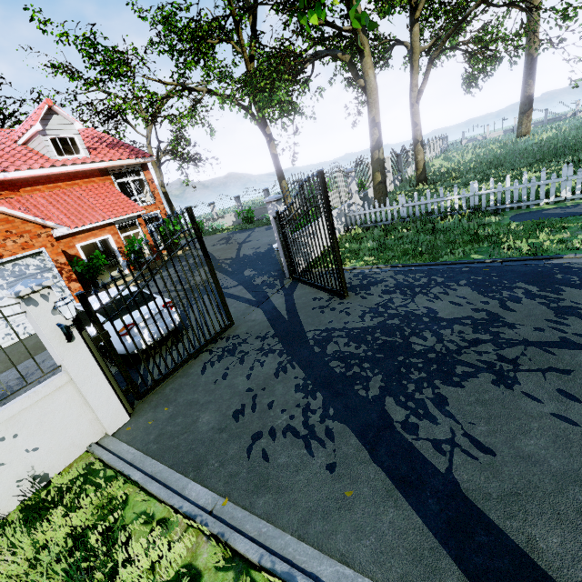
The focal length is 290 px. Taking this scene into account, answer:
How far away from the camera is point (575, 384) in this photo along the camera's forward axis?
338 centimetres

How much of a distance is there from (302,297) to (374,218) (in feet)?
21.3

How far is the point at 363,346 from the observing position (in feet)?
16.7

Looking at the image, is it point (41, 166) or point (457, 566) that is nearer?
point (457, 566)

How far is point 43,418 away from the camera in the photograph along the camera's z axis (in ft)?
13.3

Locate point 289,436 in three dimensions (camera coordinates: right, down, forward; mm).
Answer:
(-18, 1875, 3738)

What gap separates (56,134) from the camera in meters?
15.3

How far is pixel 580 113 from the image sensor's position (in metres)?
38.8

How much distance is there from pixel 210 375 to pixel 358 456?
10.5ft

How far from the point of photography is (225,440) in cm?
396

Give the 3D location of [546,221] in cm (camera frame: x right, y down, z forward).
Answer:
(710, -193, 807)

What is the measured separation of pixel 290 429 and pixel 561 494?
2683 millimetres

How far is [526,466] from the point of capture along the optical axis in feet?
8.99

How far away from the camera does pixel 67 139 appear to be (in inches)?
622

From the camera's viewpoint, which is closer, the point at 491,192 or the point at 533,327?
the point at 533,327

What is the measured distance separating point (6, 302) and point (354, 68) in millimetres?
16230

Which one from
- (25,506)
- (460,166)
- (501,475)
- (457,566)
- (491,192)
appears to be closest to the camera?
(457,566)

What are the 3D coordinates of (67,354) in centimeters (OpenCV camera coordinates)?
(-322, 91, 420)

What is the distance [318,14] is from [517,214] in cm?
967

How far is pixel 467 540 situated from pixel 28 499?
5118 mm

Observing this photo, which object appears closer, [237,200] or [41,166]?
[41,166]

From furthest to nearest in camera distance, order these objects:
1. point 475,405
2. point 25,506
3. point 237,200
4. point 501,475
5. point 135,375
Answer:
point 237,200
point 135,375
point 25,506
point 475,405
point 501,475

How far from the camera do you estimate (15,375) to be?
7875mm
